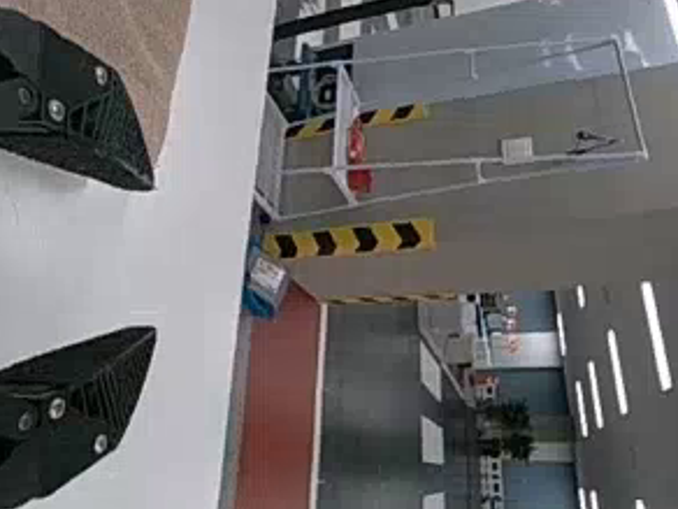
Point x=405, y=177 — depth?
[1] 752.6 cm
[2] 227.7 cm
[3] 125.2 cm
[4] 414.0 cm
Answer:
[2]
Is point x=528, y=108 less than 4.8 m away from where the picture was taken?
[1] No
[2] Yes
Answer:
[2]
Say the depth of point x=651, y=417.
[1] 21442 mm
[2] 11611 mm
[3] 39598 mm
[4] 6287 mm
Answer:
[4]
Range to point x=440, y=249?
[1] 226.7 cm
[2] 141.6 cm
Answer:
[1]
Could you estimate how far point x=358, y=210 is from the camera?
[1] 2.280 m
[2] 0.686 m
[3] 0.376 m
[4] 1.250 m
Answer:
[1]
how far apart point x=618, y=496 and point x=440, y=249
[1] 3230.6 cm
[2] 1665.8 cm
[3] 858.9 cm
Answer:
[3]
